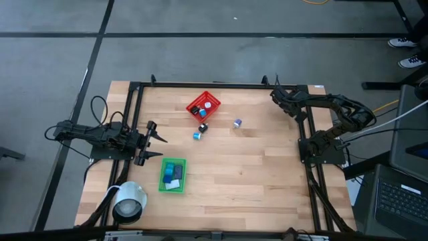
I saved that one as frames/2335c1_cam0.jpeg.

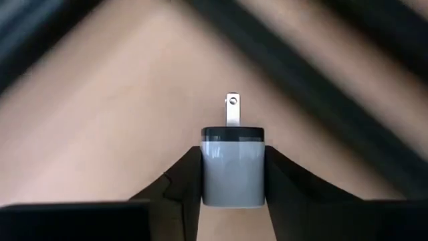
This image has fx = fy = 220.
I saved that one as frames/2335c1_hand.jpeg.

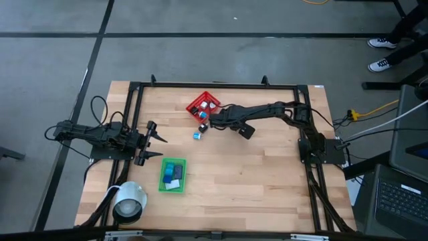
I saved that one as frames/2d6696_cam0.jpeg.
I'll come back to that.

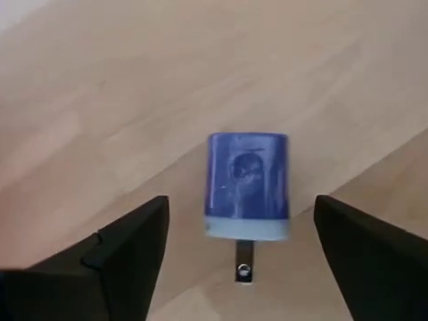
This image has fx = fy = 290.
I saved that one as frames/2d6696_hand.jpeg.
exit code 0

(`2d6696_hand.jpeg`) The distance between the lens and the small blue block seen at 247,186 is 9 cm.
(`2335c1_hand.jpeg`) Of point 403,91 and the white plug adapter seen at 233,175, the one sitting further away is point 403,91.
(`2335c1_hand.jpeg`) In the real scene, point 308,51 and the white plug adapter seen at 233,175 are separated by 8 cm, point to point.
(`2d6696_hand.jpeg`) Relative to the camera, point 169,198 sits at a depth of 12 cm.
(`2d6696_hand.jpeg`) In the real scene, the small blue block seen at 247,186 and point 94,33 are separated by 10 cm, point to point.
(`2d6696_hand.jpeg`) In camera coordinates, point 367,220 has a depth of 8 cm.
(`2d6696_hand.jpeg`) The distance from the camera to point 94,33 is 13 cm.
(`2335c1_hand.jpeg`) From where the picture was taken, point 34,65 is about 13 cm away.
